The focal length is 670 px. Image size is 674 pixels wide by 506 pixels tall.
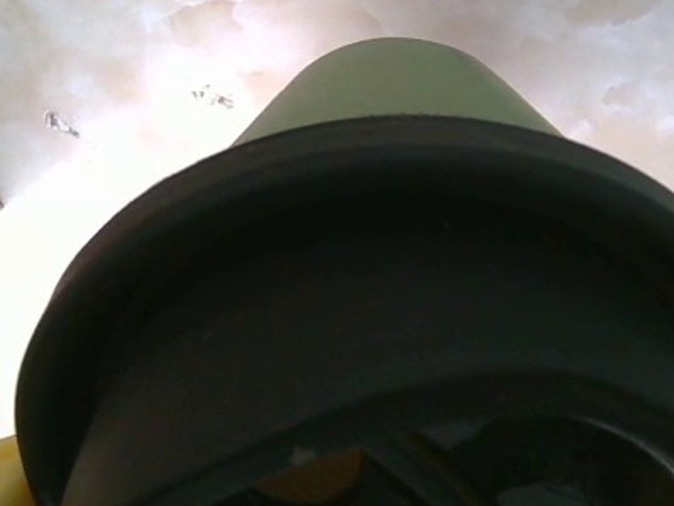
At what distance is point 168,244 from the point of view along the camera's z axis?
6.9 cm

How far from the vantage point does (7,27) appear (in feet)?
0.727

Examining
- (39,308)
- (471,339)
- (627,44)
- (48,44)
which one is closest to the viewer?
(471,339)

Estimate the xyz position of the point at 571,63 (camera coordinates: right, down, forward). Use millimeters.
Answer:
(76, -61, 205)

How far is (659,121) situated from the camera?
0.209 meters

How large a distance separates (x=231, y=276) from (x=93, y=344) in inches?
0.75

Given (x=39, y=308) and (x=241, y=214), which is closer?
(x=241, y=214)

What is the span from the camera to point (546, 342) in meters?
0.056

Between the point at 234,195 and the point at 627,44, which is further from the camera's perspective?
the point at 627,44

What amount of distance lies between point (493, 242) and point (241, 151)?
27 millimetres

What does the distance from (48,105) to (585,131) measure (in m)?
0.180

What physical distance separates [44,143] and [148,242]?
190 millimetres

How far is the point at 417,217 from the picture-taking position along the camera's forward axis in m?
0.066

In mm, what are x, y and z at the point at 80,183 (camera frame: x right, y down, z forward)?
(-89, -25, 241)

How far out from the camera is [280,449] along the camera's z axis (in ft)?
0.182

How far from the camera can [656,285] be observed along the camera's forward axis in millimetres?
69

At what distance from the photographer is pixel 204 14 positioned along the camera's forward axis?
0.213 meters

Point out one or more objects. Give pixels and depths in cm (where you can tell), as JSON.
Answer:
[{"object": "olive-green cup", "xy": [390, 95]}, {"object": "black lid", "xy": [407, 302], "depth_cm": 5.9}]
